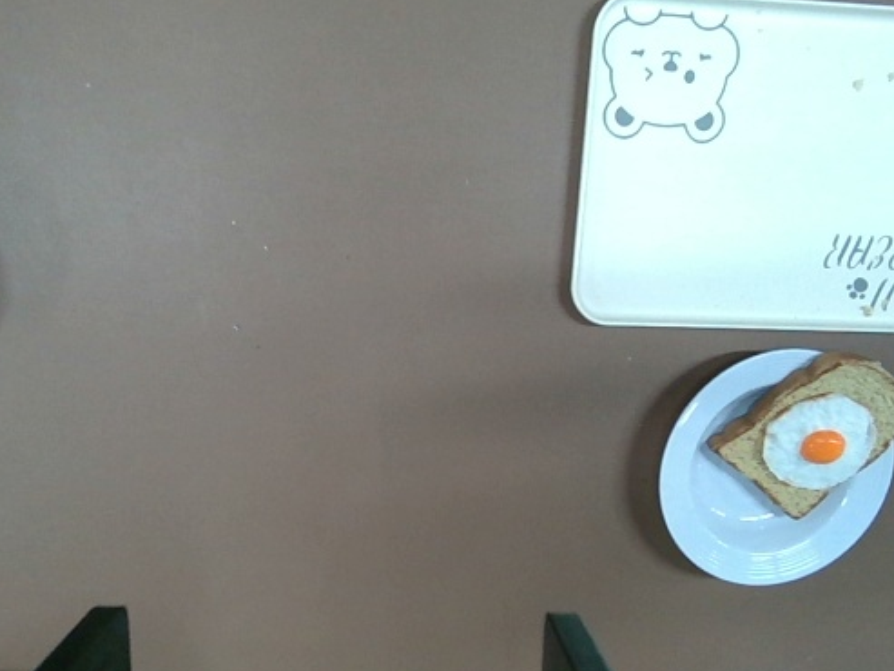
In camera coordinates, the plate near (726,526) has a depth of 643 mm.
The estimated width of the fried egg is 97 mm.
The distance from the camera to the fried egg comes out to 595 mm.
